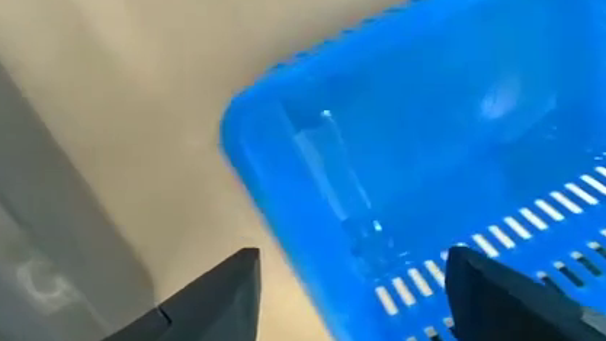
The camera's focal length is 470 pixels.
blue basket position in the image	(557, 166)
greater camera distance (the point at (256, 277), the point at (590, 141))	point at (590, 141)
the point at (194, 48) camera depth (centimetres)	13.8
